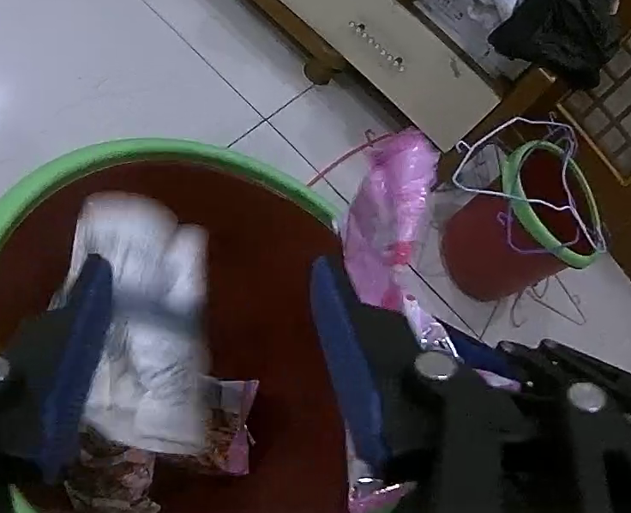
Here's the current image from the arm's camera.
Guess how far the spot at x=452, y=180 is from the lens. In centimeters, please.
roughly 106.8 centimeters
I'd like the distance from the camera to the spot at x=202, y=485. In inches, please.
roughly 15.1 inches
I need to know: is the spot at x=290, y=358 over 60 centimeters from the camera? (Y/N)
N
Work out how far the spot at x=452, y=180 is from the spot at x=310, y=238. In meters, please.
roughly 0.805 meters
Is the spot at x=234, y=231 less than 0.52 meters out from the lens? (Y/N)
Y
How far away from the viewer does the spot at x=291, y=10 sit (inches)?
roughly 38.8 inches
